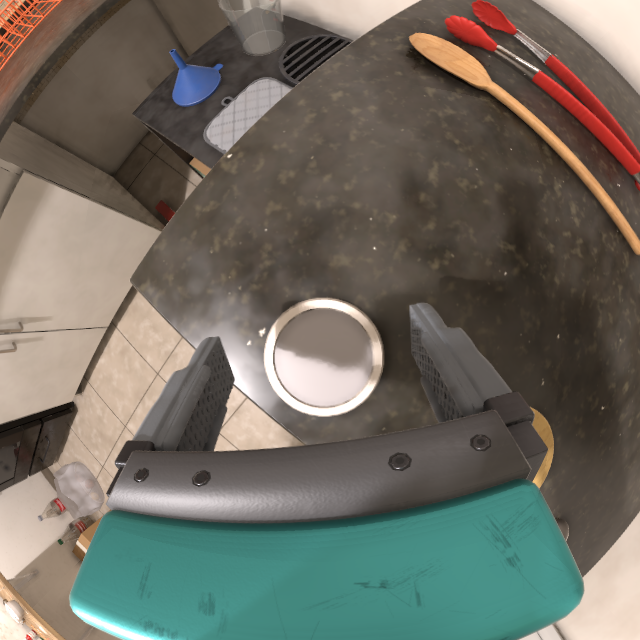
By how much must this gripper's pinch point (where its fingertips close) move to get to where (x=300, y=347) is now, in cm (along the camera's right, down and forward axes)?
(-1.1, 0.6, 5.1)

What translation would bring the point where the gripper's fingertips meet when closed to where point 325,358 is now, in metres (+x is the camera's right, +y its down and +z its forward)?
(0.005, 0.013, 0.050)

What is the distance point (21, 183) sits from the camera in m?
0.40

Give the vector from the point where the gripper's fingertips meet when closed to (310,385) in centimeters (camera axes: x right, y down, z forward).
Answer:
(-0.5, 3.2, 5.1)

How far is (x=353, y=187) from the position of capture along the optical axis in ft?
0.66

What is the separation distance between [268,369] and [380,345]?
0.08 metres

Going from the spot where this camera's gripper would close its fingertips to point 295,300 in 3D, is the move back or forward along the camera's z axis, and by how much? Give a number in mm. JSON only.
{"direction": "forward", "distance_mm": 54}

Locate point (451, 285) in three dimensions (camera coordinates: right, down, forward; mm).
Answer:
(91, -24, 199)

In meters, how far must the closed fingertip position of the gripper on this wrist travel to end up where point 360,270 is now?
0.07

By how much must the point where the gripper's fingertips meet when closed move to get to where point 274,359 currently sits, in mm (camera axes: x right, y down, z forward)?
(-29, 14, 52)

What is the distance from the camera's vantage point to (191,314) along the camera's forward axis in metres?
0.21

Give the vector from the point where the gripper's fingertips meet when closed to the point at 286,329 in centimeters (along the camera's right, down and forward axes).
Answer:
(-2.1, -0.6, 5.2)

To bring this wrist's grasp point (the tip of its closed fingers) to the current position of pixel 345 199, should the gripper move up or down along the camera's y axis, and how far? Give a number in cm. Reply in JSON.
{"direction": "up", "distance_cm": 9.6}

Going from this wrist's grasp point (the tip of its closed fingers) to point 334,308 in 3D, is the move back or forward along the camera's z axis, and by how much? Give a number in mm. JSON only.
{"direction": "forward", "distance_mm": 47}

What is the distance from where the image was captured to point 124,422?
1.18 metres

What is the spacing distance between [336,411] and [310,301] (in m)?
0.08

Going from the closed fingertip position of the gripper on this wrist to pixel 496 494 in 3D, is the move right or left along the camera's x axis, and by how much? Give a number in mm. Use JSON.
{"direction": "right", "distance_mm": 33}

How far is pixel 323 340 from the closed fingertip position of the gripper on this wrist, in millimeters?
50

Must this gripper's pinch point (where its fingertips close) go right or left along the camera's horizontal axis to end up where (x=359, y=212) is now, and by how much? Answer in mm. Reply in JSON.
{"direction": "right", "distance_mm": 29}

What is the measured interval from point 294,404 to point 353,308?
0.08 m
